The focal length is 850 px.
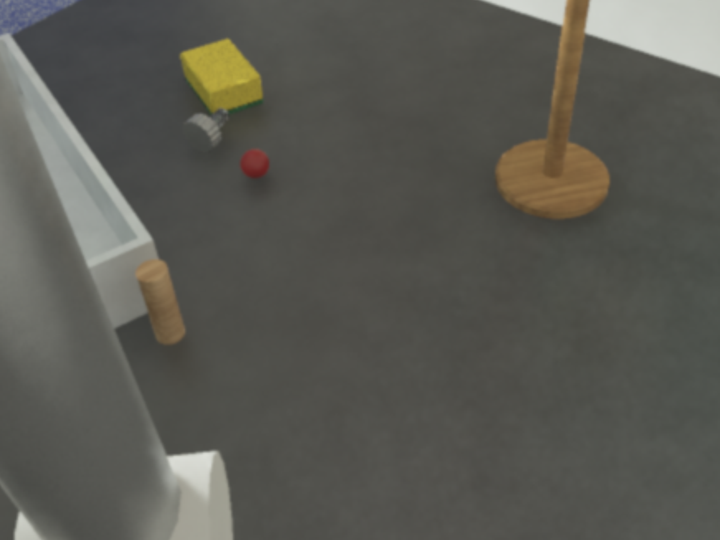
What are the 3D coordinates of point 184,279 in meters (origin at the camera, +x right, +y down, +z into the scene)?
(-0.156, 0.008, 0.757)

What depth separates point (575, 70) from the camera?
0.723 metres

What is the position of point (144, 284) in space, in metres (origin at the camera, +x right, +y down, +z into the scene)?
(-0.166, 0.011, 0.655)

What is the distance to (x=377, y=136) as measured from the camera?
890 millimetres

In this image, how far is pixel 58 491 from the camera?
33.0 cm

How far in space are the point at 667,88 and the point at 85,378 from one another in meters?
0.805

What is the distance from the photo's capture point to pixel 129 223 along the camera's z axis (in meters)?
0.700

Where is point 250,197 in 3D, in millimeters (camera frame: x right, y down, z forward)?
(-108, -72, 830)

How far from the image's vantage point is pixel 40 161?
25.0 cm

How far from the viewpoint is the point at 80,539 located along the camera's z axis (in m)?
0.361

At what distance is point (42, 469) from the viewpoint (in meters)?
0.316

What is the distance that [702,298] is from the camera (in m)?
0.717

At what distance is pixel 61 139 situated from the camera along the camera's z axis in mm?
841
